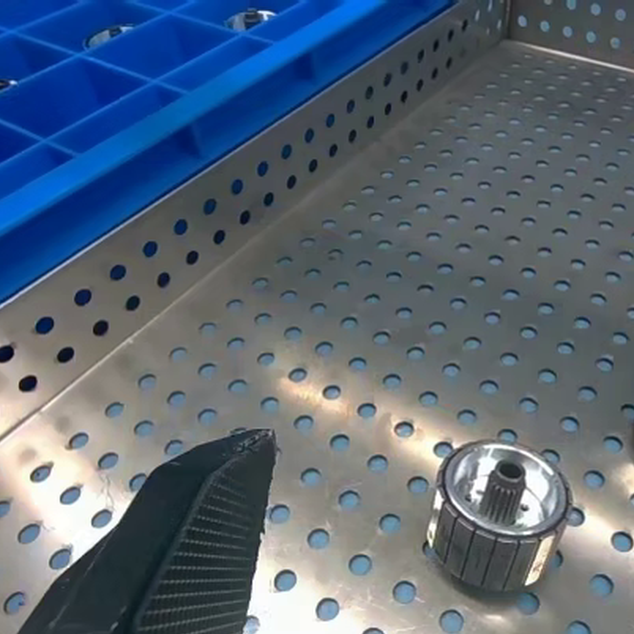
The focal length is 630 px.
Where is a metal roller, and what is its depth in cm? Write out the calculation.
Position in the image: (502, 500)
Edges: (486, 587), (511, 445)
Size in the image = √((511 − 486)² + (587 − 445)²) = 144 px
True size ≈ 4.1 cm
Depth = focal length × true size ÷ size in the image = 630 × 4.1 ÷ 144 = 17.9 cm
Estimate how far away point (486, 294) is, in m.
0.269
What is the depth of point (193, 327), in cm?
25.8
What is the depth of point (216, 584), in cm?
7.5
